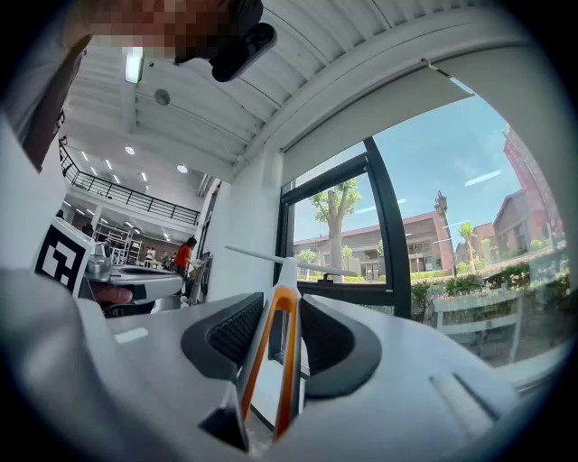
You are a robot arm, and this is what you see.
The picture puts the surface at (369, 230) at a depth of 78.3 cm.
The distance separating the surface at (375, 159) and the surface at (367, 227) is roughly 44.9 cm.
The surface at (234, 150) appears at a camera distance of 197.0 cm.
